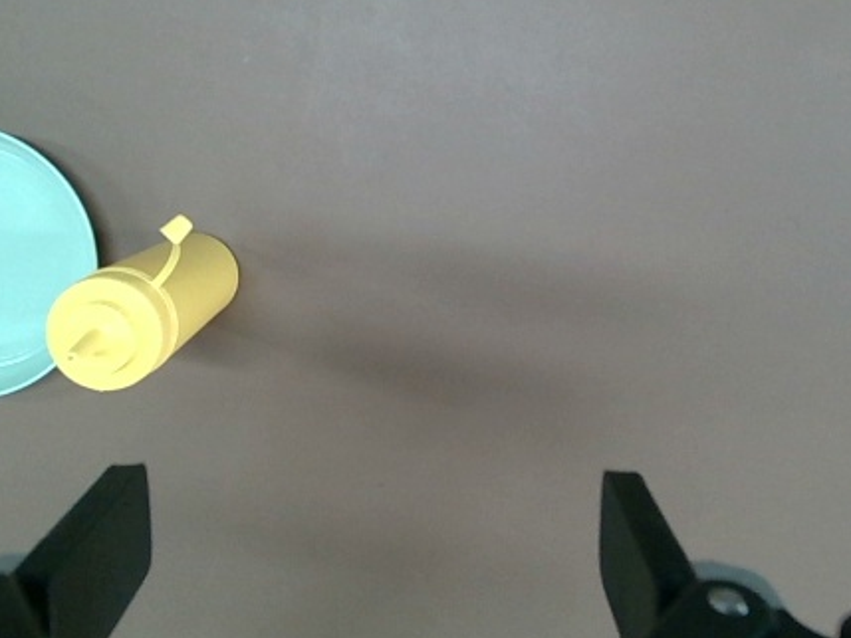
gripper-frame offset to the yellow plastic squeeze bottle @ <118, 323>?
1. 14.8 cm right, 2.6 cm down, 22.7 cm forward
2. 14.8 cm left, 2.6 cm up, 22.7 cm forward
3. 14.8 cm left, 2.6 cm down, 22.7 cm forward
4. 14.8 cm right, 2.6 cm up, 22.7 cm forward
3. 14.8 cm left, 2.6 cm down, 22.7 cm forward
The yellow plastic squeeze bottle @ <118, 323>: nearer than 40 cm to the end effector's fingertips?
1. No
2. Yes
2. Yes
